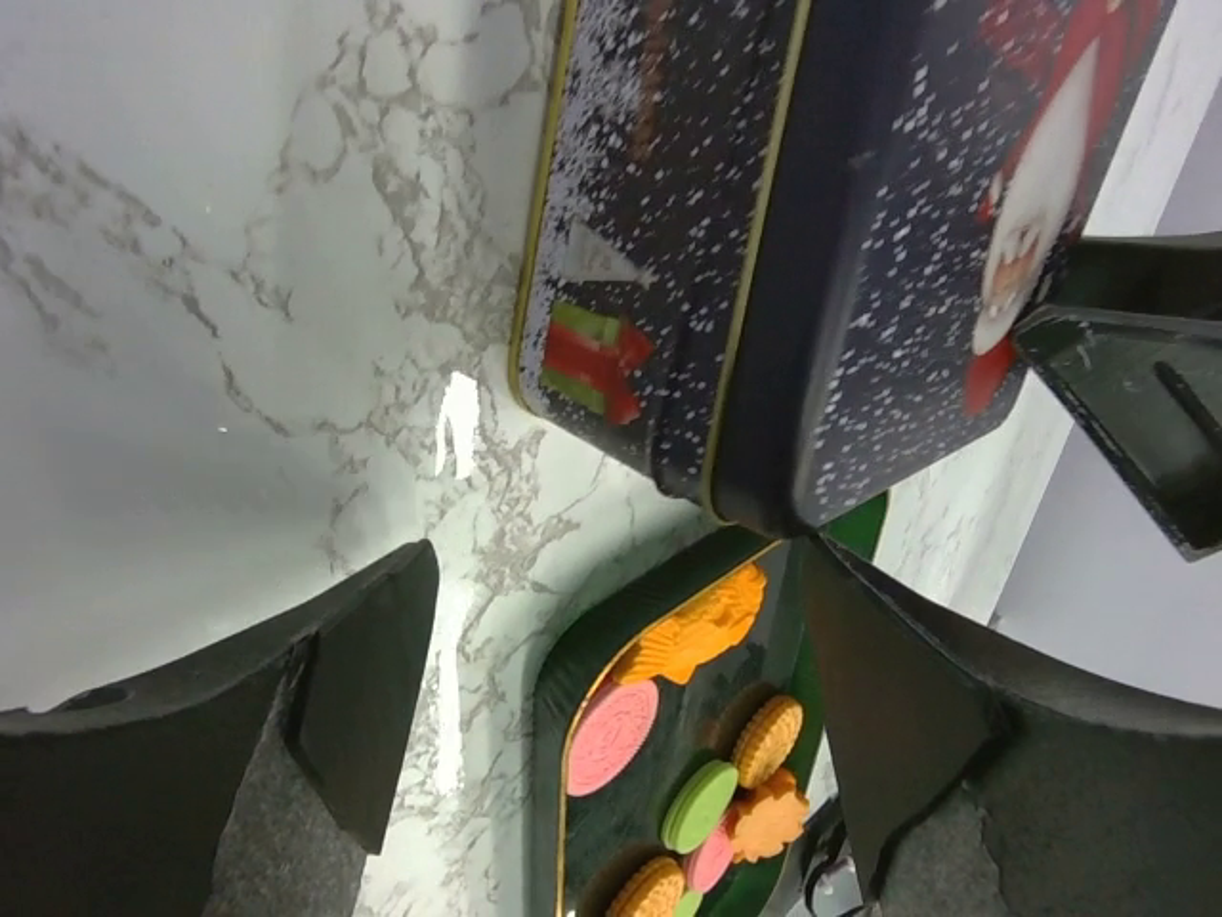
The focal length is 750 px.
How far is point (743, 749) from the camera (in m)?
0.342
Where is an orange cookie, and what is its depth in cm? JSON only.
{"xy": [766, 744], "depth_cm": 34.3}
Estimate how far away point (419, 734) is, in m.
0.190
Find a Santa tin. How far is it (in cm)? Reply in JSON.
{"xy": [808, 205], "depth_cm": 11.2}
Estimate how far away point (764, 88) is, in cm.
11.3
